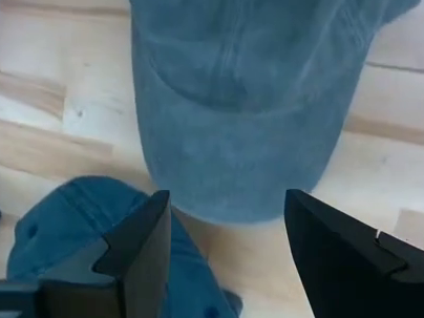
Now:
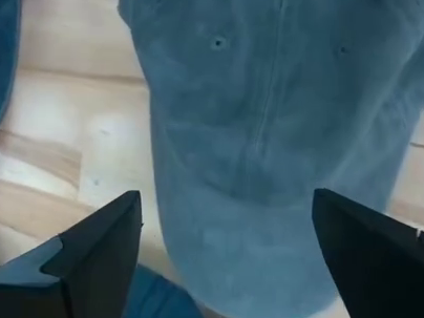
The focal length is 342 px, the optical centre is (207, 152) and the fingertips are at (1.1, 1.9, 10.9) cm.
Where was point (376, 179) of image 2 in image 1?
[336, 94]
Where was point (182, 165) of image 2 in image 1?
[162, 82]
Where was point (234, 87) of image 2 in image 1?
[209, 2]
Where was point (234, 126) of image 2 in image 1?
[209, 39]
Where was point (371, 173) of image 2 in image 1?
[330, 87]
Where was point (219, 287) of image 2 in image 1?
[198, 193]
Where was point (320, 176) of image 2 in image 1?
[287, 84]
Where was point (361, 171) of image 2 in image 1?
[322, 83]
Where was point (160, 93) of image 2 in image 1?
[142, 11]
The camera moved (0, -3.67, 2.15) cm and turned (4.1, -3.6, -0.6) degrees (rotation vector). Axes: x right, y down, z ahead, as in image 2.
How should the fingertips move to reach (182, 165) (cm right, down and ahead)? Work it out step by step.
Match in image 1: (162, 82)
Lens distortion: small
With the camera's turn undone = (162, 82) rotated by (-4.1, 3.6, 0.6) degrees = (185, 107)
Parallax in y = 107 - 165 = -58 px
Pixels from centre = 107 - 152 = -45 px
Depth = (focal length × move down - pixels from centre × move ahead) / parallax = (342 × (-3.67) - (-45) × 2.15) / (-58) = (-1255.14 - (-96.75)) / (-58) = -1158.39 / (-58) = 20.0 cm
Right of the camera = (x - centre x) × depth / focal length = (182 - 207) × 20.0 / 342 = -1.5 cm
Down from the camera = (y - centre y) × depth / focal length = (165 - 152) × 20.0 / 342 = 0.8 cm
From the fingertips = (right, down, depth) - fingertips = (-1.5, 0.8, 20.0) - (1.1, 1.9, 10.9) = (-2.6, -1.1, 9.1) cm
Between the fingers? no
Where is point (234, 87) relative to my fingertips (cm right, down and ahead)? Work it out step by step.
Match in image 1: (209, 2)
Lens distortion: small
With the camera's turn undone = (209, 2) rotated by (-4.1, 3.6, 0.6) degrees = (232, 30)
Parallax in y = 30 - 87 = -57 px
Pixels from centre = 30 - 152 = -122 px
Depth = (focal length × move down - pixels from centre × move ahead) / parallax = (342 × (-3.67) - (-122) × 2.15) / (-57) = (-1255.14 - (-262.3)) / (-57) = -992.84 / (-57) = 17.4 cm
Right of the camera = (x - centre x) × depth / focal length = (234 - 207) × 17.4 / 342 = 1.4 cm
Down from the camera = (y - centre y) × depth / focal length = (87 - 152) × 17.4 / 342 = -3.3 cm
From the fingertips = (right, down, depth) - fingertips = (1.4, -3.3, 17.4) - (1.1, 1.9, 10.9) = (0.3, -5.2, 6.5) cm
Between the fingers? no
